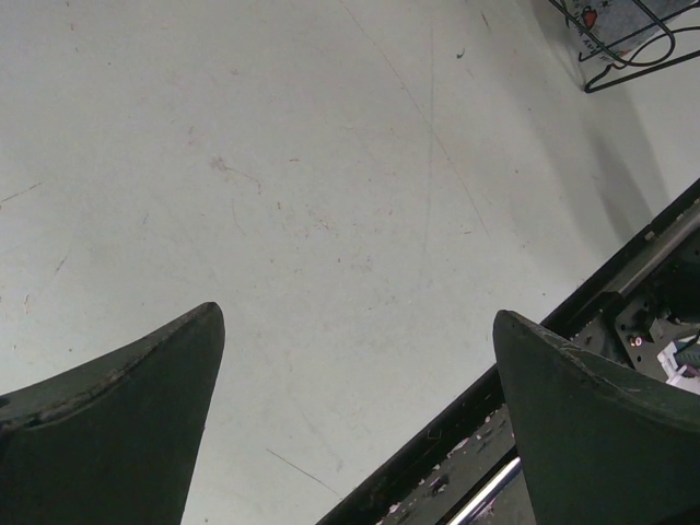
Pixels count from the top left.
What depth does the camera see the spot at pixel (299, 135) at? Use cm. Number only. Answer: 36.4
What's the depth of the spot at pixel (228, 23) in this frame? Use cm. Number only. Answer: 34.8
How far does the camera sit from the spot at pixel (223, 56)? Use cm. Number only. Answer: 34.6
Can you see whether the spot at pixel (548, 57) or the spot at pixel (73, 474) is farther from the camera? Answer: spot at pixel (548, 57)
Please tell me the depth of the spot at pixel (234, 44) as seen from the camera. Use cm. Number only. Answer: 34.9
Compute the depth of the spot at pixel (663, 310) in camera coordinates. Use cm. Number only. Answer: 48.1
how far between the spot at pixel (299, 135) and the spot at pixel (234, 44)
Use cm. Number only. Answer: 8.0
Estimate, in the real 3D scene, the distance from the spot at pixel (228, 23) to the spot at pixel (548, 57). Use cm. Number only. Answer: 30.5
